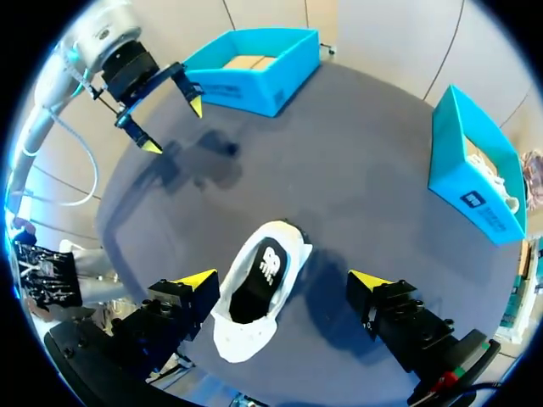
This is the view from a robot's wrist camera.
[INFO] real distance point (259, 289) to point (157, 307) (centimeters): 21
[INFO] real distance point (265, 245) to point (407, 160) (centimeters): 36
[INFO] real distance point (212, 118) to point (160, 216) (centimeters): 31
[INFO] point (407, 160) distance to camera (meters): 0.33
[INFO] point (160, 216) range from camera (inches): 15
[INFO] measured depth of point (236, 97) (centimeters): 38
